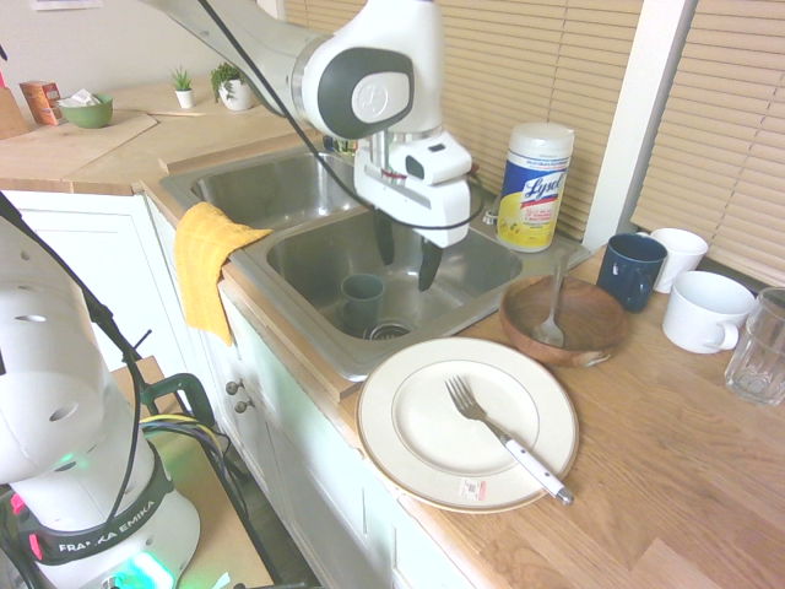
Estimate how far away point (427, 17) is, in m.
0.475
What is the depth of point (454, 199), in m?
0.540
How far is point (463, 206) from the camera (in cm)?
55.1
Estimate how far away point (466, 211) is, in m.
0.557
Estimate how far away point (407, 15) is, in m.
0.464
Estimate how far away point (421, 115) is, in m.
0.526
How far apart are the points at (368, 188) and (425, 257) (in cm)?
12.8
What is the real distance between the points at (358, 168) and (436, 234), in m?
0.167
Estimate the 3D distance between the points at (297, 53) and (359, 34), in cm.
6.5
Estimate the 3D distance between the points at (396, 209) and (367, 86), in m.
0.195
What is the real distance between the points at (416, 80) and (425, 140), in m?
0.072
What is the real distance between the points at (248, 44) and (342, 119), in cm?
13.1
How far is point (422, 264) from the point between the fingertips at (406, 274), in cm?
6.7
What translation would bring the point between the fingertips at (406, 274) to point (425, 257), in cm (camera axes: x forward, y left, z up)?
-7.5, -2.2, 1.9
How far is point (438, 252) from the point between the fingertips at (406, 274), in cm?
8.6
